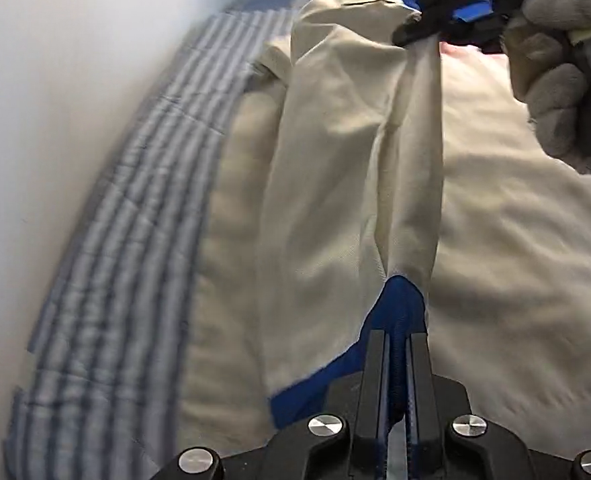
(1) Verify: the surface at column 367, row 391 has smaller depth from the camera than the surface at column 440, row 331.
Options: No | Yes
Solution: Yes
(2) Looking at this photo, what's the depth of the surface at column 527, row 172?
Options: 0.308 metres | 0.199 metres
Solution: 0.308 metres
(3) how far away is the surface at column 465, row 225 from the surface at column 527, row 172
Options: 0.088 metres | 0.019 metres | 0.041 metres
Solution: 0.088 metres
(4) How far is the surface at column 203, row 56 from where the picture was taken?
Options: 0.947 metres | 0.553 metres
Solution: 0.553 metres
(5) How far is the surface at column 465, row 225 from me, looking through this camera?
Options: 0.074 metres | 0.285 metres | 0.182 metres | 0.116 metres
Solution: 0.285 metres
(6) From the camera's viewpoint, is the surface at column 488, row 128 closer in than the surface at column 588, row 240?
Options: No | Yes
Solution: No
